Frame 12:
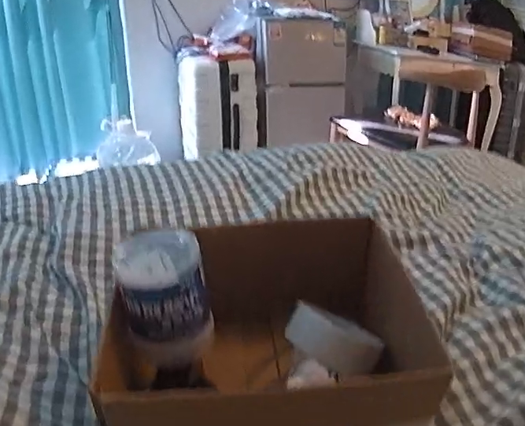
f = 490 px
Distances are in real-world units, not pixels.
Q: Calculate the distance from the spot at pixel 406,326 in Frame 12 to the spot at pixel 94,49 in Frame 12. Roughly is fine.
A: 2.2 m
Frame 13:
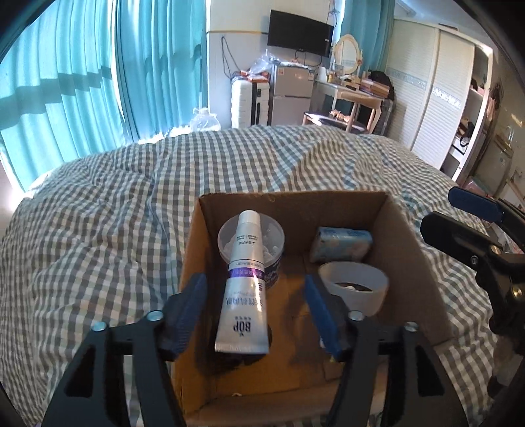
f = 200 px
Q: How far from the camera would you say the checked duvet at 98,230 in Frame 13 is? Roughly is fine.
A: 0.2 m
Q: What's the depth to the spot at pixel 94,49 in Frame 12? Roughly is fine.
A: 2.2 m
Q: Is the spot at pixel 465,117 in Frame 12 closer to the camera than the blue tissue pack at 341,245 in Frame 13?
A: nope
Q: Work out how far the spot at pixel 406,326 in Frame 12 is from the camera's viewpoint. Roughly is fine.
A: 0.3 m
